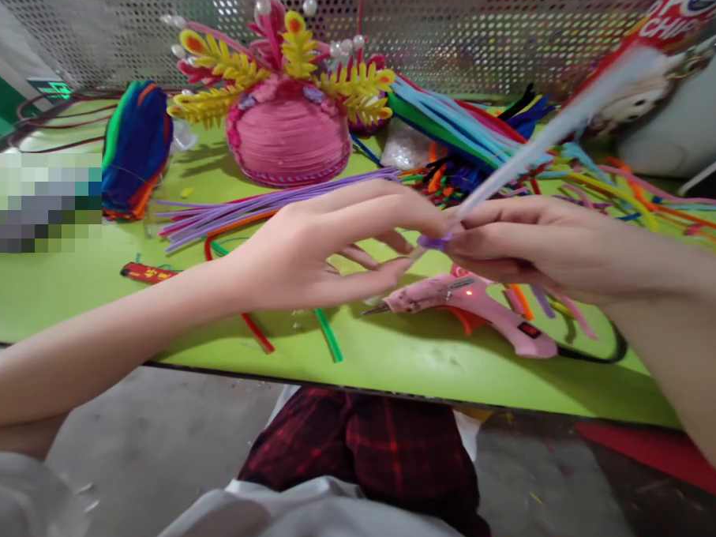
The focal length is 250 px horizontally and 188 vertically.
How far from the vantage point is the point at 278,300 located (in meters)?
0.129

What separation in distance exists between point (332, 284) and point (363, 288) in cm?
1.7

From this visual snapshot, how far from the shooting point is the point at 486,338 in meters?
0.229

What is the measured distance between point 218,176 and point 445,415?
0.529 m

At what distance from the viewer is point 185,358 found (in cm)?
19.5

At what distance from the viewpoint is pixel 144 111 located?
0.305 meters

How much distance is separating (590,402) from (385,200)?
10.07 inches

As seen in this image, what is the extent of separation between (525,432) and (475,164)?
1.165m

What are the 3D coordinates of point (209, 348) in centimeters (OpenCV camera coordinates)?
(-13.0, 9.3, 20.1)

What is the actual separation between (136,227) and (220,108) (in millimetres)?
225

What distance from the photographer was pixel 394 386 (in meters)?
0.203

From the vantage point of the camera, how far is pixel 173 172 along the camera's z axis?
13.03 inches

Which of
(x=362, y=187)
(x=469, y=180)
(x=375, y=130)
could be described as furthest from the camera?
(x=375, y=130)

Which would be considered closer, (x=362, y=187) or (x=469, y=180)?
(x=362, y=187)

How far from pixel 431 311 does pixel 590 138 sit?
418mm

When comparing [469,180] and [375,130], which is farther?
[375,130]

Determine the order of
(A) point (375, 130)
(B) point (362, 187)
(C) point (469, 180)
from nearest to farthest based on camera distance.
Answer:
1. (B) point (362, 187)
2. (C) point (469, 180)
3. (A) point (375, 130)

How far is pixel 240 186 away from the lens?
324 mm

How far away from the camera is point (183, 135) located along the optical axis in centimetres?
36.5

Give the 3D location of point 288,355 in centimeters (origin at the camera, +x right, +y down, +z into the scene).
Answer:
(-5.9, 9.6, 20.2)

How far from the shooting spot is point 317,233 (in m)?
0.106

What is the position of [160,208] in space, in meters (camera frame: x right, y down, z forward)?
(-0.257, -0.103, 0.290)
